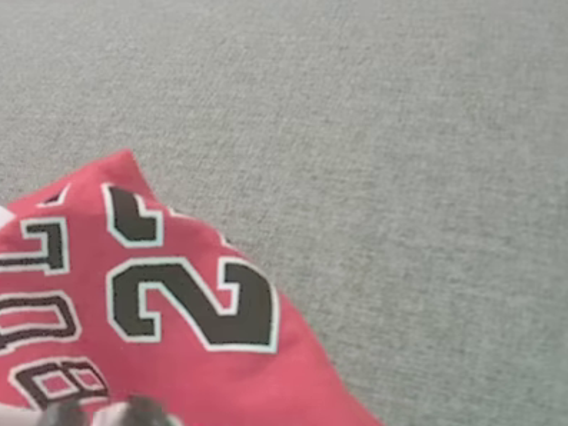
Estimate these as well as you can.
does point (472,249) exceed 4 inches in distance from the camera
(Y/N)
Y
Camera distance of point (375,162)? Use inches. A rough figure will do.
Estimated at 8 inches.
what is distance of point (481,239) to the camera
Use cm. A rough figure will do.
Estimated at 19 centimeters.
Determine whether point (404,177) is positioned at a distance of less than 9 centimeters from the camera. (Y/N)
N
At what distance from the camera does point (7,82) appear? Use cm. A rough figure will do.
Maybe 27 centimeters.
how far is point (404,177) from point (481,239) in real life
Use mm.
roughly 30 millimeters
